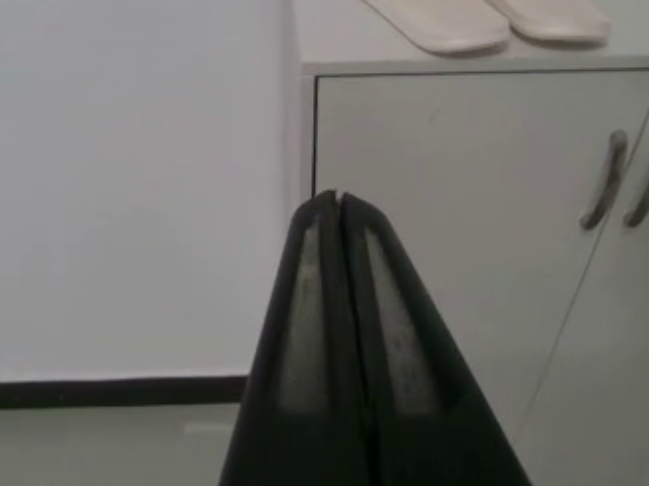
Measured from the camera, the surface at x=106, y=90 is 63cm away.
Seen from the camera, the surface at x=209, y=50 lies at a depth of 62cm.
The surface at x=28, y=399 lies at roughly 90cm from the camera.
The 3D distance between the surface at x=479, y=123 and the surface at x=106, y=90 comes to 39cm.
